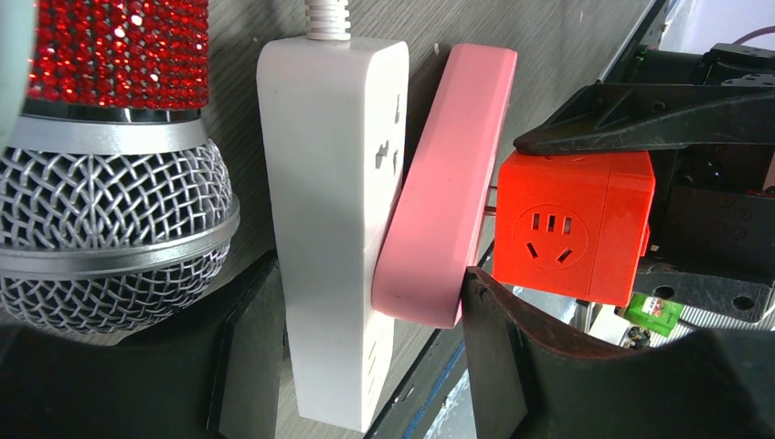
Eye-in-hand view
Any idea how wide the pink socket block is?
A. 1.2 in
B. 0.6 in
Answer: A. 1.2 in
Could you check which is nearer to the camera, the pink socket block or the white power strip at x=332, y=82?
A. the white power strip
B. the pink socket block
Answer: A. the white power strip
